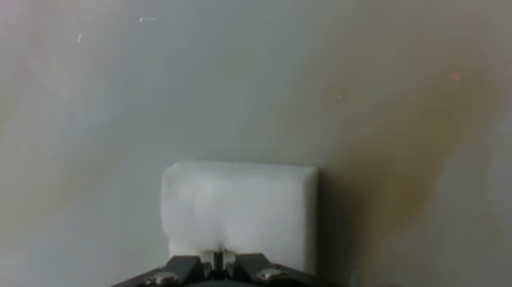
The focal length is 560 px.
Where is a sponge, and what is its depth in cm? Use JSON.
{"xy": [236, 205], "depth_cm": 24.2}
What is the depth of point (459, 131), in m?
0.240
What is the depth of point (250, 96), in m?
0.267
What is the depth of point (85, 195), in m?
0.296
